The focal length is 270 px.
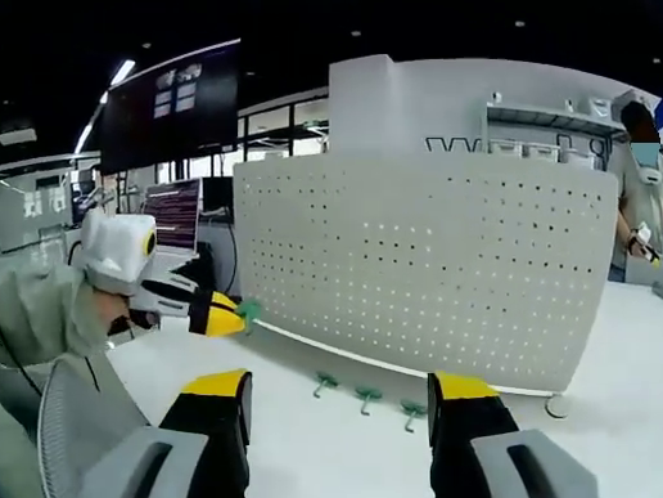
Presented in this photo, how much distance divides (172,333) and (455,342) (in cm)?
59.4

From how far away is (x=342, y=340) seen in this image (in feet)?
1.63

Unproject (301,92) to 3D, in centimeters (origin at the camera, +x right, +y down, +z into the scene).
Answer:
(-48.0, -245.0, 373.6)

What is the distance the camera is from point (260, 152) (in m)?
4.40

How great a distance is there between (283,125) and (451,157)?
14.213 ft

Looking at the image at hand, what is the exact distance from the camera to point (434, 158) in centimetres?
34.6

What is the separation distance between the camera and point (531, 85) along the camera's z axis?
6.037ft

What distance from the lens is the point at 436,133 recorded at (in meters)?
2.53

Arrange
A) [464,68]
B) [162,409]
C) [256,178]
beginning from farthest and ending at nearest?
[464,68]
[256,178]
[162,409]

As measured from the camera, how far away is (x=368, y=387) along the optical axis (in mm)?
398

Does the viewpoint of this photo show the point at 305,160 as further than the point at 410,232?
Yes

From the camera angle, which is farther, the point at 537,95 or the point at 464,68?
the point at 464,68

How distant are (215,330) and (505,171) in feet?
1.30

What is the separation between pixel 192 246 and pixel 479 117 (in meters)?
2.79

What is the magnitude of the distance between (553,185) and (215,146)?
75.0 centimetres

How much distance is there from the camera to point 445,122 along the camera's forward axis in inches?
96.64

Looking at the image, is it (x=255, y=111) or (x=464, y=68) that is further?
(x=255, y=111)

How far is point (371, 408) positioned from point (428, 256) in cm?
24.5

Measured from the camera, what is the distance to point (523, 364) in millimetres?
327

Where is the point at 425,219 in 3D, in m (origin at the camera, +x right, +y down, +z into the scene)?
(0.135, -0.042, 0.372)

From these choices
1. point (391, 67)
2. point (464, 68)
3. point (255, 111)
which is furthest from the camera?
point (255, 111)

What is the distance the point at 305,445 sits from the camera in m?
0.29

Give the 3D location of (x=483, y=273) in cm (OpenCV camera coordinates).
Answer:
(21.6, 3.5, 34.3)
